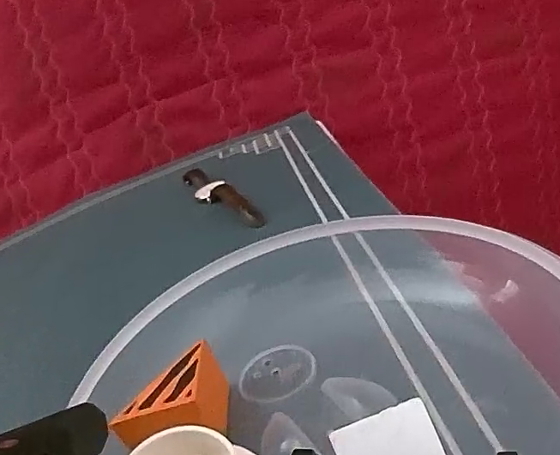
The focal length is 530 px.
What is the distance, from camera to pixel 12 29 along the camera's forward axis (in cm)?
56.6

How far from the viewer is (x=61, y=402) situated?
0.279m

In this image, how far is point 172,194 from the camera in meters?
0.530

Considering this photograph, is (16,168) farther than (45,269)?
Yes

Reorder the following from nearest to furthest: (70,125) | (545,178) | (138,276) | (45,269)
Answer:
(138,276) < (45,269) < (70,125) < (545,178)

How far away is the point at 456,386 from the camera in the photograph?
197 mm

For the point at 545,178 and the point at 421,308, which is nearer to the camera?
the point at 421,308

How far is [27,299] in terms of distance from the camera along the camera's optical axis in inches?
17.11

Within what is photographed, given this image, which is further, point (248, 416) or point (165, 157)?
point (165, 157)

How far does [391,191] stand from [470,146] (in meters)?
0.122

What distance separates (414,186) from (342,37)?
21.7 centimetres

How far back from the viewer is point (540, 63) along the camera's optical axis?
631mm

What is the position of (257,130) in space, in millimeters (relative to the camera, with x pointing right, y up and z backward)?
(-30, 118, -640)

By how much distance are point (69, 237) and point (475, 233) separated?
17.03 inches

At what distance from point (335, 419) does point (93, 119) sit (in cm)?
53.7

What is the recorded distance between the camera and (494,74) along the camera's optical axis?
2.076ft

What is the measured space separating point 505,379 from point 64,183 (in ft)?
1.947

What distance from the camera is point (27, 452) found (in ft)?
0.449

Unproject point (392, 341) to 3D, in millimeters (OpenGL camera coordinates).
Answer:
(51, -52, -234)

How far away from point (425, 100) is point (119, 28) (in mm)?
387

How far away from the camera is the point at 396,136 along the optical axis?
2.148ft

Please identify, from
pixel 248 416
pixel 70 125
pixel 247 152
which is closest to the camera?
pixel 248 416

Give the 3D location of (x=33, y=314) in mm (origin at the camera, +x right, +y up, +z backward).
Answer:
(-205, -61, -399)
